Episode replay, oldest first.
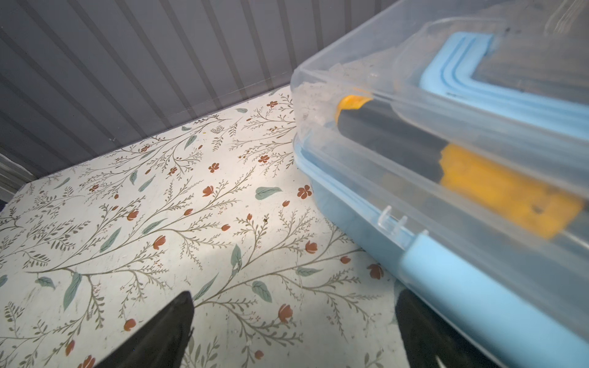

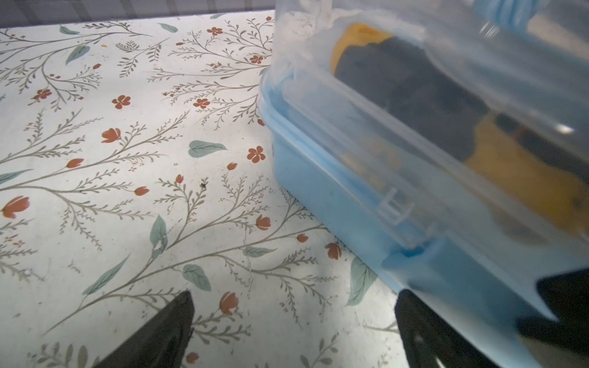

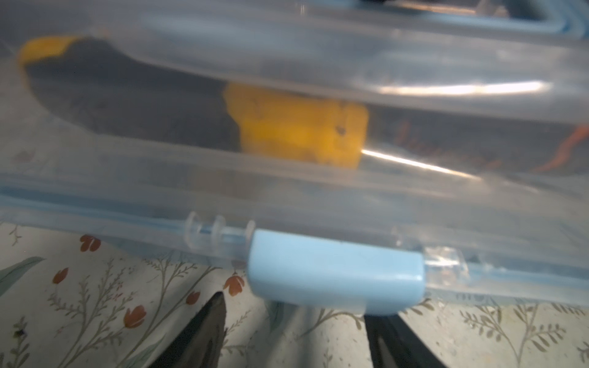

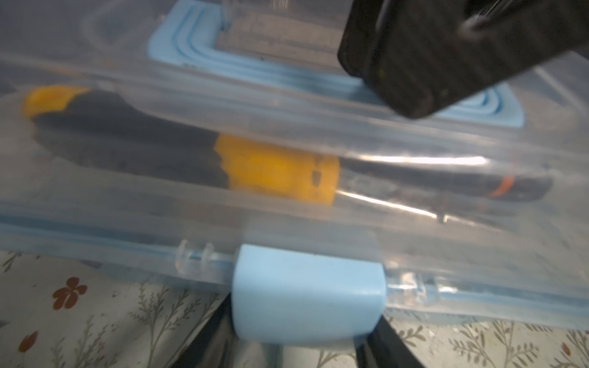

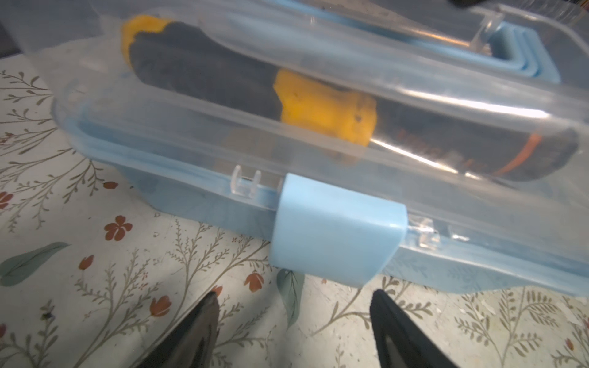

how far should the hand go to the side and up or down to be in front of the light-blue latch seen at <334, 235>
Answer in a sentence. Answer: Relative to where the gripper currently aims, the light-blue latch seen at <334, 235> lies 16 mm right and 36 mm up.
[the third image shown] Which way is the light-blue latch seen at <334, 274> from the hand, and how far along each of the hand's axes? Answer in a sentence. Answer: Expressed in the hand's own frame, the displacement to the light-blue latch seen at <334, 274> is 12 mm right, 40 mm up and 20 mm back.
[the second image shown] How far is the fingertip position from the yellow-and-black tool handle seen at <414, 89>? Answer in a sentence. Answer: The distance from the fingertips to the yellow-and-black tool handle seen at <414, 89> is 96 mm.
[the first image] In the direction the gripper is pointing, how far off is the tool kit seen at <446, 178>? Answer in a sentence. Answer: Along the tool axis, the tool kit seen at <446, 178> sits beyond the tool tip by 19 mm.
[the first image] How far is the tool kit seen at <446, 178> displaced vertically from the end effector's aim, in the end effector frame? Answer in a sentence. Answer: For the arm to point straight at the tool kit seen at <446, 178>, its up/down shift in the gripper's own frame is 50 mm up.
